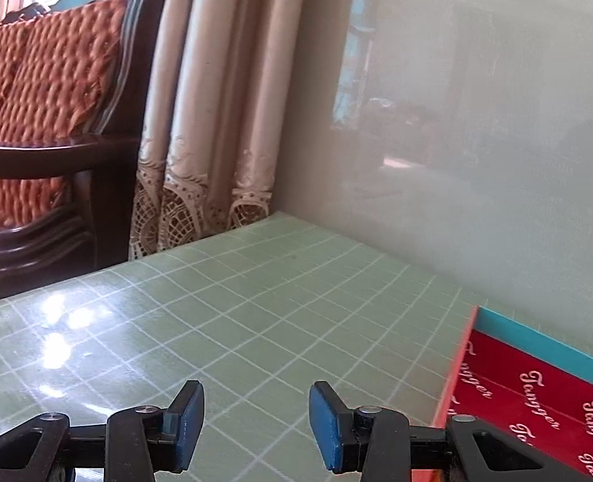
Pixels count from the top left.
Q: From this vantage point, how far off is the glossy grey wall panel near x=515, y=151? No need to be exact.
A: 19 inches
Q: Give the depth of the point at x=591, y=448 relative to the camera. No need to be exact.
A: 10 inches
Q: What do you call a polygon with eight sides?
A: A polygon with eight sides is called an octagon.
Q: i need the depth for the point at x=292, y=95
No need to be exact.
A: 25 inches
Q: How much distance separates the camera from the point at x=122, y=380? No need to be exact.
A: 9 inches
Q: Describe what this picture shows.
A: Two black gripper fingers reach over a shiny green surface with a grid of pale lines, with an open red-lined box on the right and a dark-framed seat and a beige curtain behind.
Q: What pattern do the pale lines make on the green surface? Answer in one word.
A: Grid
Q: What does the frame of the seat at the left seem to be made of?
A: It seems to be made of dark, polished wood.
